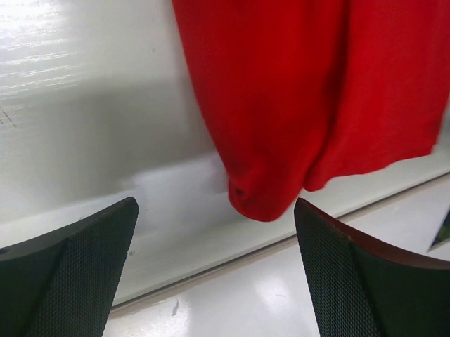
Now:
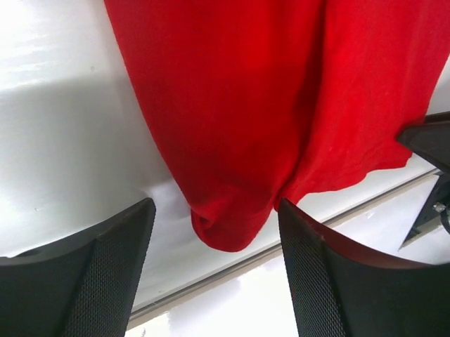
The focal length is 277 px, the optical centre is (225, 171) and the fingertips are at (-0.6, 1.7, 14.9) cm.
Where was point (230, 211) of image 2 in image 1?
[264, 185]
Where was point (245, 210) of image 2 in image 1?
[277, 184]
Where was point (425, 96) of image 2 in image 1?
[447, 85]
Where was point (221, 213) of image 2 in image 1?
[256, 187]
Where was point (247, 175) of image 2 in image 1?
[279, 152]
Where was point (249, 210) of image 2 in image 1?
[282, 184]
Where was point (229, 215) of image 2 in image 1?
[263, 189]
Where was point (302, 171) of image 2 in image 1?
[331, 150]
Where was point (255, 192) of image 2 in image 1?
[286, 168]
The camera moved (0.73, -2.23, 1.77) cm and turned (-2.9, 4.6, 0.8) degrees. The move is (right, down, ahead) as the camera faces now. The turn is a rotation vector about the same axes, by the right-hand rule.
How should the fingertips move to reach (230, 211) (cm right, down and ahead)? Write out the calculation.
Same point in image 1: (264, 185)
Lens distortion: small
With the camera's turn undone = (264, 185) rotated by (2.9, -4.6, -0.8) degrees = (242, 171)
Disparity in y = 171 - 211 = -40 px
Pixels from centre = 171 - 171 = 0 px
Depth = (focal length * move down - pixels from centre * move ahead) / disparity = (277 * (-2.23) - 0 * 1.77) / (-40) = (-617.71 - 0) / (-40) = -617.71 / (-40) = 15.4 cm
Right of the camera = (x - centre x) * depth / focal length = (230 - 225) * 15.4 / 277 = 0.3 cm
Down from the camera = (y - centre y) * depth / focal length = (211 - 171) * 15.4 / 277 = 2.2 cm
From the fingertips = (right, down, depth) - fingertips = (0.3, 2.2, 15.4) - (-0.6, 1.7, 14.9) = (0.9, 0.5, 0.5) cm
Between the fingers? yes
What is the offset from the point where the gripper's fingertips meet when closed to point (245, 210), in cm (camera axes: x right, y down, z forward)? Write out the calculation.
Same point in image 1: (277, 184)
Lens distortion: small
With the camera's turn undone = (277, 184) rotated by (2.9, -4.6, -0.8) degrees = (254, 169)
Disparity in y = 169 - 210 = -41 px
Pixels from centre = 169 - 171 = -2 px
Depth = (focal length * move down - pixels from centre * move ahead) / disparity = (277 * (-2.23) - (-2) * 1.77) / (-41) = (-617.71 - (-3.54)) / (-41) = -614.17 / (-41) = 15.0 cm
Right of the camera = (x - centre x) * depth / focal length = (245 - 225) * 15.0 / 277 = 1.1 cm
Down from the camera = (y - centre y) * depth / focal length = (210 - 171) * 15.0 / 277 = 2.1 cm
From the fingertips = (right, down, depth) - fingertips = (1.1, 2.1, 15.0) - (-0.6, 1.7, 14.9) = (1.7, 0.4, 0.1) cm
Between the fingers? yes
